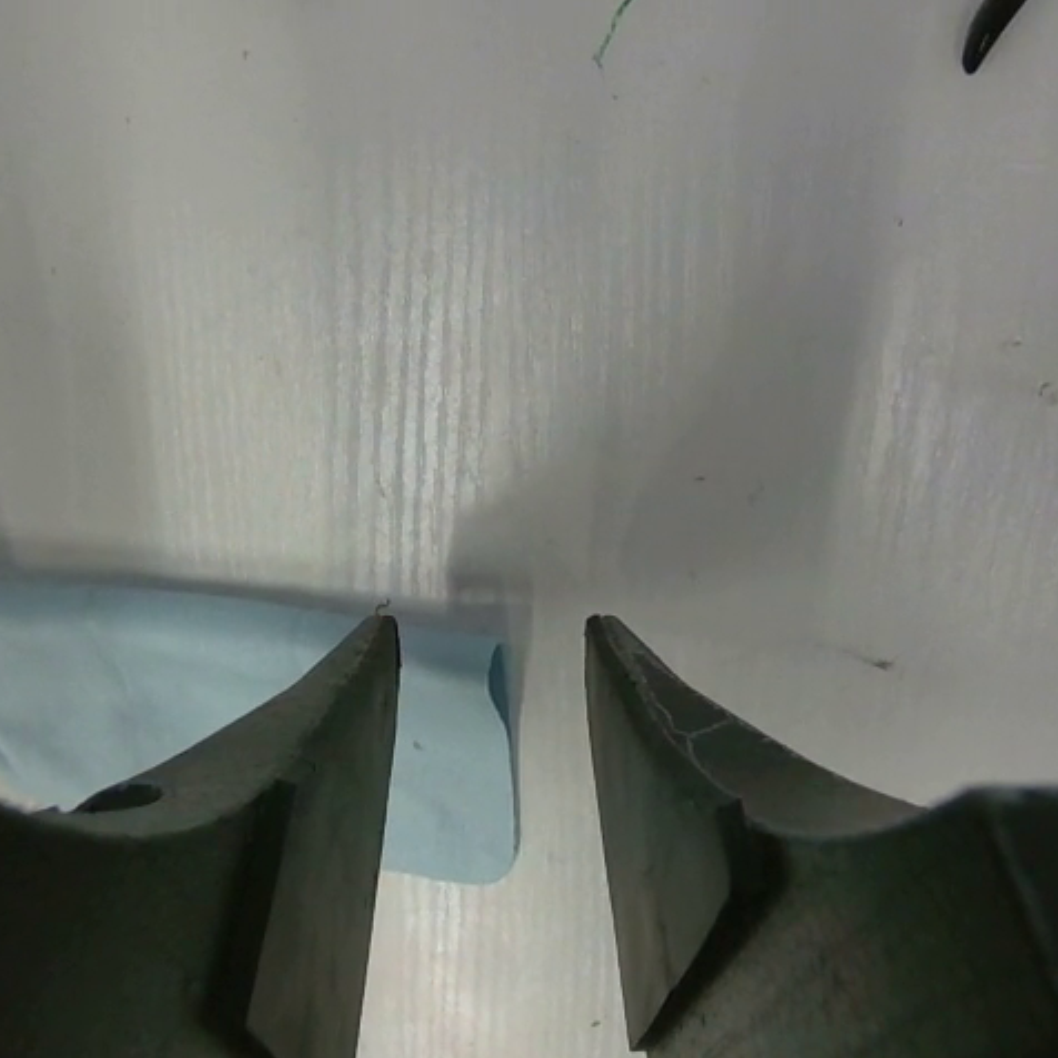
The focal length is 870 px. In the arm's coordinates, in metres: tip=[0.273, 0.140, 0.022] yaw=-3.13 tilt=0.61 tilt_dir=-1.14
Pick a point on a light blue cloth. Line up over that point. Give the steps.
Light blue cloth: pixel (98, 681)
Spot straight below the gripper: (513, 599)
Error right in the picture ≈ -0.098 m
Error up in the picture ≈ -0.032 m
Picture right, in the arm's axes = (cos(yaw), sin(yaw)) = (cos(-3.13), sin(-3.13)) = (-1.000, -0.012)
Picture up, in the arm's axes = (-sin(yaw), cos(yaw)) = (0.012, -1.000)
Move = error right × picture right + error up × picture up = -0.098 × (-1.000, -0.012) + (-0.032) × (0.012, -1.000) = (0.098, 0.033) m
Target = tip + move = (0.273, 0.140) + (0.098, 0.033) = (0.371, 0.173) m
Distance to move = √(0.098² + 0.033²) = 0.103 m
Lined up before the move (within 0.02 m)? 0.103 ≥ 0.02, so no
